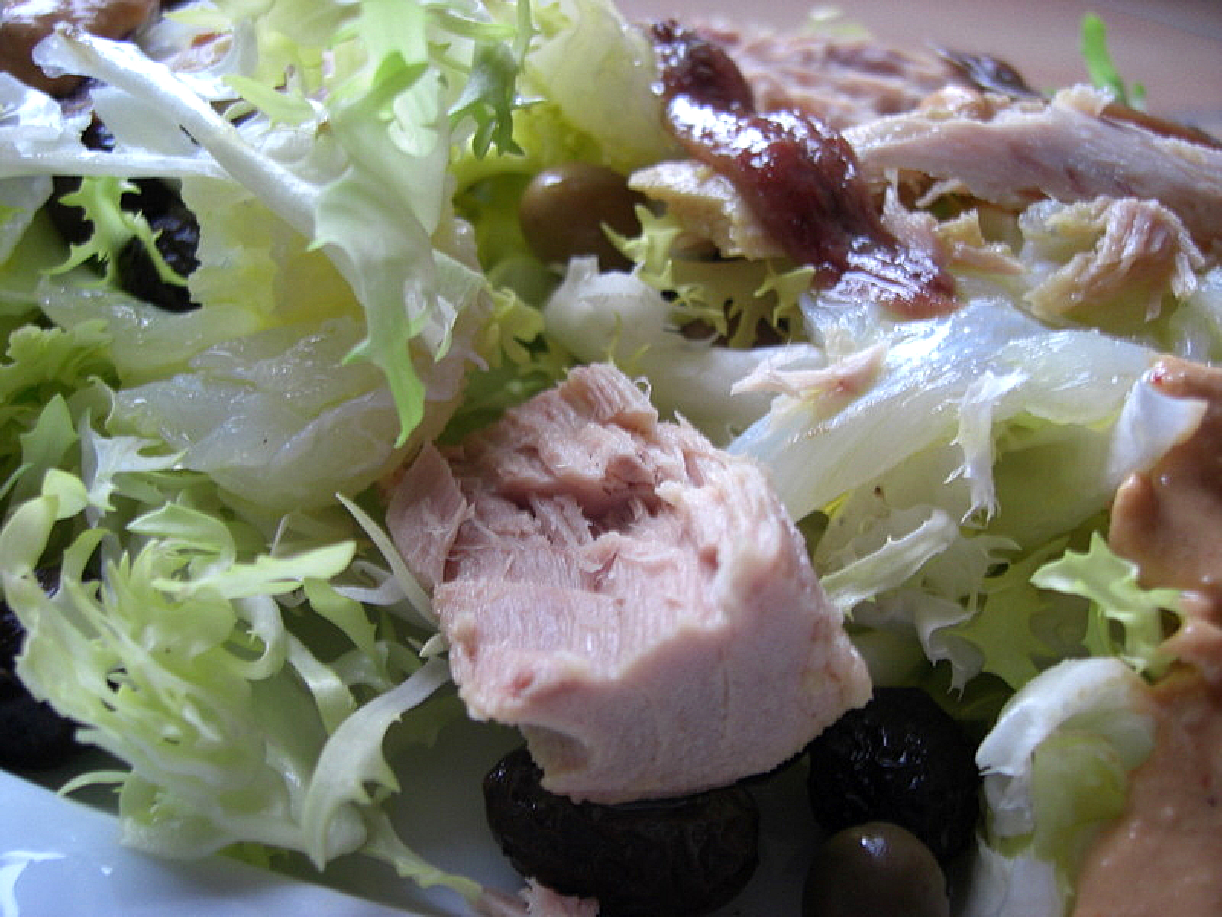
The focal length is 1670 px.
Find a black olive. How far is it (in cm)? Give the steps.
Location: (135, 251)
Endpoints: (81, 135), (196, 306)
Size in pixels = √((196 − 81)² + (306 − 135)²) = 206 px
Actual size ≈ 2.4 cm
Depth = focal length × actual size / size in pixels = 1670 × 2.4 / 206 = 19.5 cm
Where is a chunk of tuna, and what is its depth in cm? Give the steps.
Location: (622, 595)
Endpoints: (429, 448), (805, 742)
Size in pixels = √((805 − 429)² + (742 − 448)²) = 477 px
Actual size ≈ 4.6 cm
Depth = focal length × actual size / size in pixels = 1670 × 4.6 / 477 = 16.1 cm
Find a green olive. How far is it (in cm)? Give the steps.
Location: (578, 213)
Endpoints: (518, 216), (634, 211)
Size in pixels = √((634 − 518)² + (216 − 211)²) = 116 px
Actual size ≈ 1.5 cm
Depth = focal length × actual size / size in pixels = 1670 × 1.5 / 116 = 21.6 cm
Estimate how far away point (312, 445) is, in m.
0.177
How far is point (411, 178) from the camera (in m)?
0.168
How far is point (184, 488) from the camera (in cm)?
18.3
